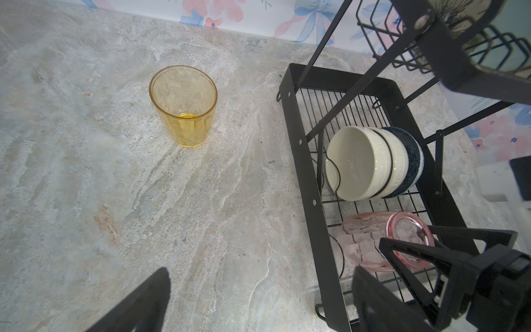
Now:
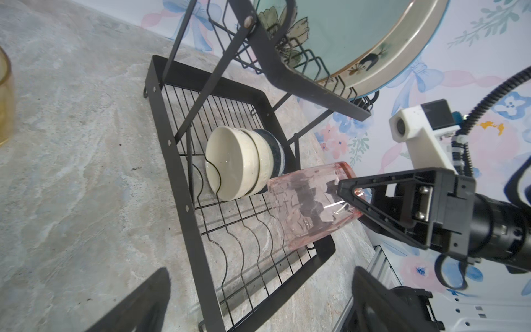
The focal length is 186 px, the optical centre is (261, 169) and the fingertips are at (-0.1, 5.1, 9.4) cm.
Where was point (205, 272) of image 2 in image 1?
[330, 260]
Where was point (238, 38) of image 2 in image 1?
[404, 41]
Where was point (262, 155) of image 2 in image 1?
[396, 158]
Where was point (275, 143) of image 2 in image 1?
[410, 143]
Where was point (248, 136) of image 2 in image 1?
[380, 136]
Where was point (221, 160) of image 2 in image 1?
[342, 158]
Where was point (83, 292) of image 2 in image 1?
[241, 248]
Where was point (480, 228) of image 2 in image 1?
out of view
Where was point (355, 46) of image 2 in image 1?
out of view
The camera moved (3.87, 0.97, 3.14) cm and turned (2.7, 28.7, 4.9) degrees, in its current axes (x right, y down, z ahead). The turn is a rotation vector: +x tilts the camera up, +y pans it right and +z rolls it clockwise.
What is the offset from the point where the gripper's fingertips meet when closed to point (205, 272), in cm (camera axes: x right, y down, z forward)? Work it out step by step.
In image 1: (330, 260)
Lens distortion: small
Without the rotation = (330, 260) rotated by (-2.7, -28.7, -4.9) degrees = (242, 263)
Disparity in x = 242 − 205 = 37 px
Pixels from centre = 242 − 261 = -19 px
Depth = (focal length × move right − pixels from centre × move ahead) ÷ disparity = (186 × 3.87 − (-19) × 3.14) ÷ 37 = (719.82 − (-59.66)) ÷ 37 = 779.48 ÷ 37 = 21.1 cm
Right of the camera ≈ -6.3 cm
Down from the camera ≈ 10.8 cm
Offset = (right, down, depth) − fingertips = (-6.3, 10.8, 21.1) − (-0.1, 5.1, 9.4) = (-6.2, 5.7, 11.7) cm
Would the fingertips close on that exact spot? no
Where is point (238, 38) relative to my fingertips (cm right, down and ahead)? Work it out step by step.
In image 1: (404, 41)
Lens distortion: small
Without the rotation = (404, 41) rotated by (-2.7, -28.7, -4.9) degrees = (280, 70)
Disparity in x = 280 − 238 = 42 px
Pixels from centre = 280 − 261 = 19 px
Depth = (focal length × move right − pixels from centre × move ahead) ÷ disparity = (186 × 3.87 − 19 × 3.14) ÷ 42 = (719.82 − 59.66) ÷ 42 = 660.16 ÷ 42 = 15.7 cm
Right of the camera ≈ -1.9 cm
Down from the camera ≈ -10.4 cm
Offset = (right, down, depth) − fingertips = (-1.9, -10.4, 15.7) − (-0.1, 5.1, 9.4) = (-1.8, -15.5, 6.3) cm
Would the fingertips close on that exact spot? no
